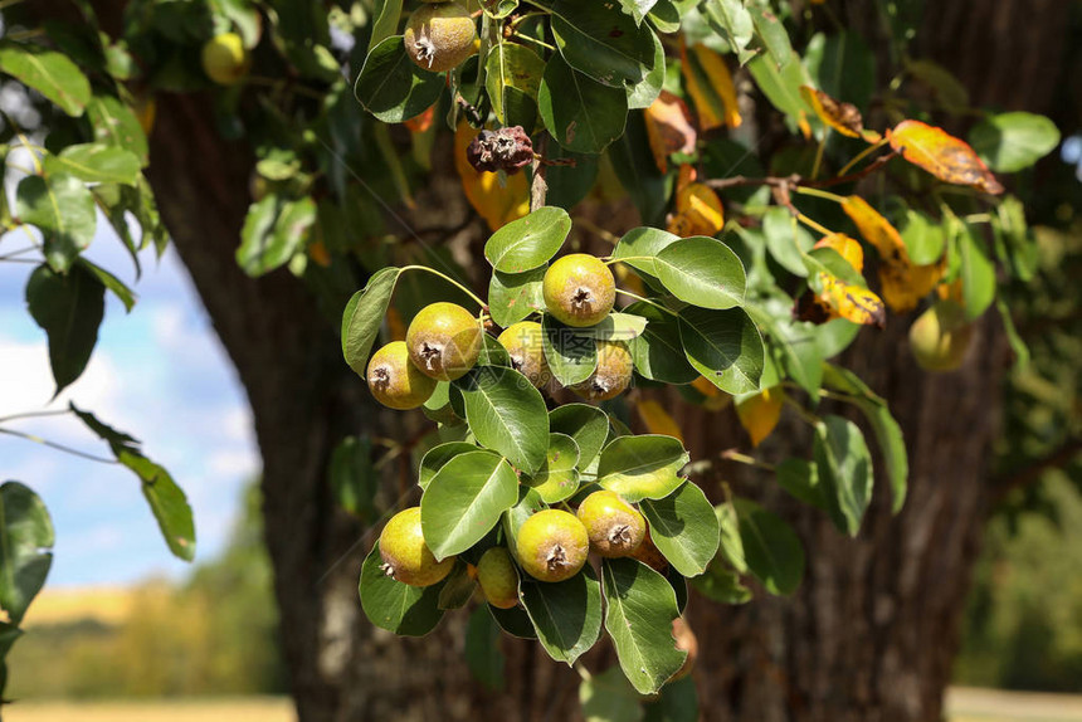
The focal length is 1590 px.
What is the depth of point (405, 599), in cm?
60.9
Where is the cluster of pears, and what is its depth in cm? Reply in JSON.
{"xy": [526, 551], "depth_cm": 52.7}
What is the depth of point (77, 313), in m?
0.804
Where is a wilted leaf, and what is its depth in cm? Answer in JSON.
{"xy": [942, 155], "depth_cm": 74.6}
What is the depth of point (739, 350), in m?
0.581
